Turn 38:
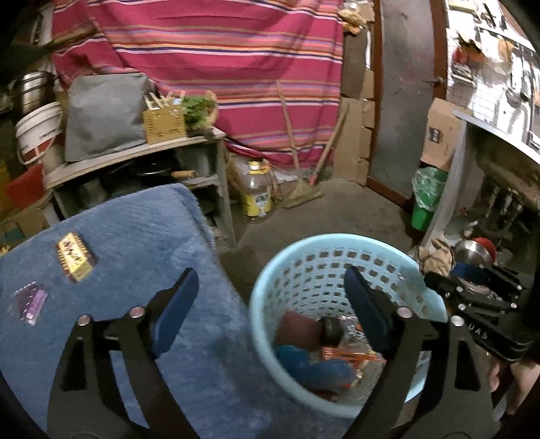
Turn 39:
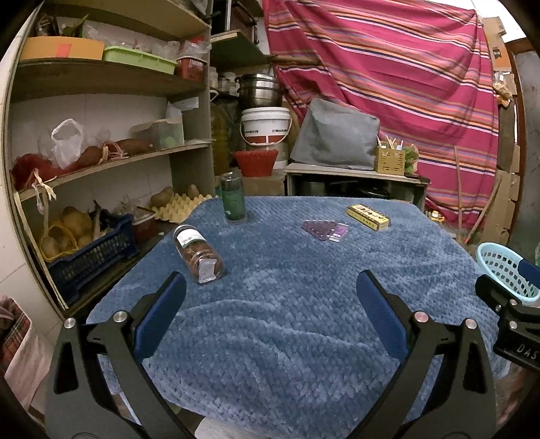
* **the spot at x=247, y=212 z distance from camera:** 23 in
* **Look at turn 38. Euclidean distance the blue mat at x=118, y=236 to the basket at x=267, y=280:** 10 in
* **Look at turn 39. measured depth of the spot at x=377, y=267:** 13 in
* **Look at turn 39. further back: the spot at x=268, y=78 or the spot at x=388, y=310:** the spot at x=268, y=78
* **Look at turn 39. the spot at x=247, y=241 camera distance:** 17 in
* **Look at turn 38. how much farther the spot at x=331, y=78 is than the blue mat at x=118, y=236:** 36 in
